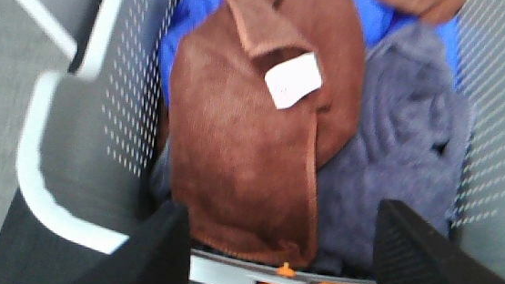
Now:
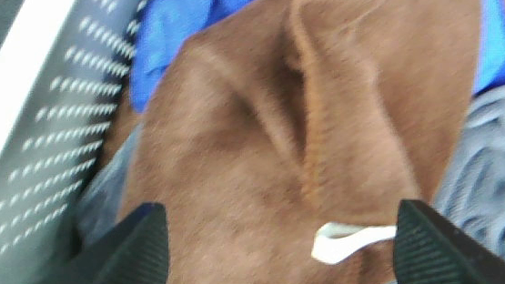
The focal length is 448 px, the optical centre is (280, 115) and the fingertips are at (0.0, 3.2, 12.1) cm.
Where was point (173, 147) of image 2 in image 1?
[187, 89]
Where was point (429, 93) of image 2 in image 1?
[335, 37]
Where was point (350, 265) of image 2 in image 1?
[309, 117]
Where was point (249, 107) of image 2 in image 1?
[224, 58]
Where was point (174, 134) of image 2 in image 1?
[186, 82]
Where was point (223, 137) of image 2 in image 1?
[213, 77]
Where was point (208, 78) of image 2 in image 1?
[197, 51]
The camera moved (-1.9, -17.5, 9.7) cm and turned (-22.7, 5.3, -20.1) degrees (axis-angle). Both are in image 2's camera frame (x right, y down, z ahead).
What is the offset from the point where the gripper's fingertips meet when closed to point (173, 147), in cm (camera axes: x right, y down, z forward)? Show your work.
In image 1: (187, 89)
Lens distortion: small
Without the rotation = (187, 89) rotated by (22.7, -5.3, 20.1) degrees = (180, -148)
Shift in y = -148 − 147 = -295 px
Pixels from centre = -148 − 115 = -263 px
Depth = (focal length × move down − pixels from centre × move ahead) / shift = (448 × (-17.5) − (-263) × 9.7) / (-295) = (-7840 − (-2551.1)) / (-295) = -5288.9 / (-295) = 17.9 cm
Right of the camera = (x − centre x) × depth / focal length = (173 − 280) × 17.9 / 448 = -4.3 cm
Down from the camera = (y − centre y) × depth / focal length = (147 − 115) × 17.9 / 448 = 1.3 cm
Offset = (right, down, depth) − fingertips = (-4.3, 1.3, 17.9) − (0.0, 3.2, 12.1) = (-4.3, -1.9, 5.8) cm
Would the fingertips close on that exact spot? no
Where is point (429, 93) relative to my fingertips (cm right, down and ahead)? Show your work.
In image 1: (335, 37)
Lens distortion: small
Without the rotation = (335, 37) rotated by (22.7, -5.3, 20.1) degrees = (360, -143)
Shift in y = -143 − 93 = -236 px
Pixels from centre = -143 − 115 = -258 px
Depth = (focal length × move down − pixels from centre × move ahead) / shift = (448 × (-17.5) − (-258) × 9.7) / (-236) = (-7840 − (-2502.6)) / (-236) = -5337.4 / (-236) = 22.6 cm
Right of the camera = (x − centre x) × depth / focal length = (429 − 280) × 22.6 / 448 = 7.5 cm
Down from the camera = (y − centre y) × depth / focal length = (93 − 115) × 22.6 / 448 = -1.1 cm
Offset = (right, down, depth) − fingertips = (7.5, -1.1, 22.6) − (0.0, 3.2, 12.1) = (7.5, -4.3, 10.5) cm
Would the fingertips close on that exact spot? no
